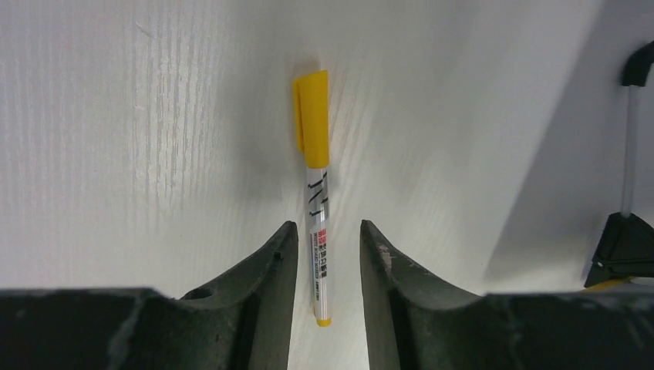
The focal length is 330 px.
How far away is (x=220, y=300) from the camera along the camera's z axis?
0.068 m

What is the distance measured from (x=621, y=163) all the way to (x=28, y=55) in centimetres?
30.6

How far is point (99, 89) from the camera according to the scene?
12.6 centimetres

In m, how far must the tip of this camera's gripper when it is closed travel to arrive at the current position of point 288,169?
0.033

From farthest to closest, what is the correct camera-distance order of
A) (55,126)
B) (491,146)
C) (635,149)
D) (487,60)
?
(635,149) → (491,146) → (487,60) → (55,126)

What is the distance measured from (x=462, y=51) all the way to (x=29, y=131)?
0.183m

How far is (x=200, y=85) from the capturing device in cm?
13.3

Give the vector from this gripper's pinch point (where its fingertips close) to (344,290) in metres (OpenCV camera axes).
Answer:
(0.009, 0.043, 0.047)

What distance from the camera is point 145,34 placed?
0.122 meters

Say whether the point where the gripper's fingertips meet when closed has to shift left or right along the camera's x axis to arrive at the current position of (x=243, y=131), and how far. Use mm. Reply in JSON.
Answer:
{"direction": "left", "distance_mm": 37}

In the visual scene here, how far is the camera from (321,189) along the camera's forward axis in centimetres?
15.6

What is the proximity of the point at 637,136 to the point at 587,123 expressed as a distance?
0.041m

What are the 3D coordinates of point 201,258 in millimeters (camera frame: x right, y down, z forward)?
(-65, 36, 165)

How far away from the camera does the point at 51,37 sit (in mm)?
116

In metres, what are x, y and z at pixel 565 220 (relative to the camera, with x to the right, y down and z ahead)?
(0.154, 0.022, 0.217)

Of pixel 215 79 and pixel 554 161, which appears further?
pixel 554 161

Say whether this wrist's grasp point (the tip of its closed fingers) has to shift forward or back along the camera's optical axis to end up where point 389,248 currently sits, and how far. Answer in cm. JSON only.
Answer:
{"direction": "back", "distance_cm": 4.1}

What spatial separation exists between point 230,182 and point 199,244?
1.43 inches

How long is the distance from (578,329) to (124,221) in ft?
0.540

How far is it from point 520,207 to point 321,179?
132 mm

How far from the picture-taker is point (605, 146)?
20.0 cm

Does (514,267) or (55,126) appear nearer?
(55,126)

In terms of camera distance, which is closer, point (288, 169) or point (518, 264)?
point (288, 169)

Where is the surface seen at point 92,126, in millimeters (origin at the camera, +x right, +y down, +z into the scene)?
(-94, -23, 130)

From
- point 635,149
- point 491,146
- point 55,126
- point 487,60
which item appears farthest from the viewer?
point 635,149

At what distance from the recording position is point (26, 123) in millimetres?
124

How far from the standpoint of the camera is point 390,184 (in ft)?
0.571
